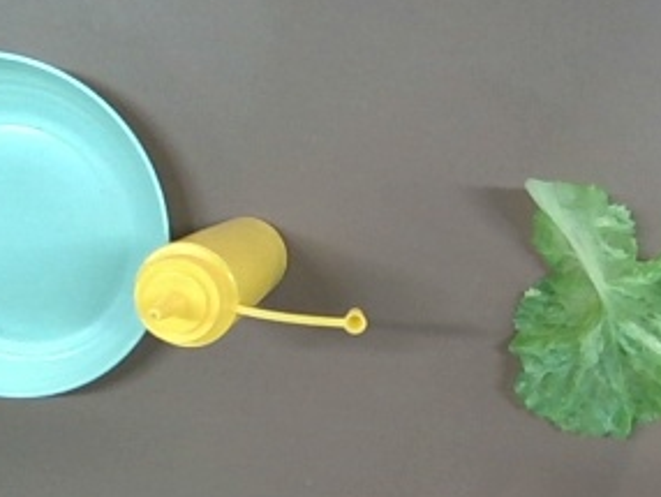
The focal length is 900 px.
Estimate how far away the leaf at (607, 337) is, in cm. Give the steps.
Physical span ≈ 14.4 cm
Opposite edges: (607, 197), (607, 435)
Apparent span = 435 − 197 = 238 px
Distance = focal length × physical span ÷ apparent span = 900 × 14.4 ÷ 238 = 54.5 cm
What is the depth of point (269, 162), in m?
0.522
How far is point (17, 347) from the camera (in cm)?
54.5
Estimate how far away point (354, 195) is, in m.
0.525
